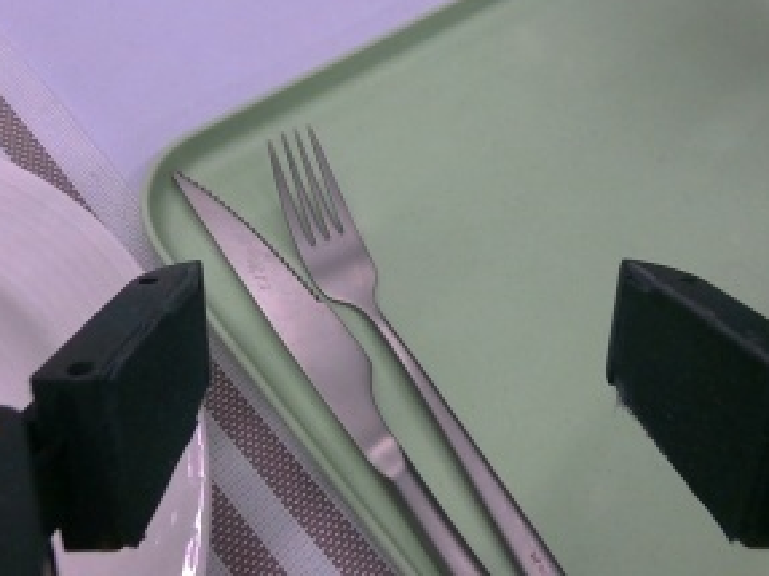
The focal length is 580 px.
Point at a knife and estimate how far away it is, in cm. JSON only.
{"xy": [328, 352], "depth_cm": 19.5}
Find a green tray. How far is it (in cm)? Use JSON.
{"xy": [639, 108], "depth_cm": 27.8}
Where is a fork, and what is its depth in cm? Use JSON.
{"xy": [314, 207], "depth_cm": 22.0}
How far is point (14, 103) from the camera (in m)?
0.220
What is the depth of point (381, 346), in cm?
20.3
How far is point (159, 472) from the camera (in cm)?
7.9
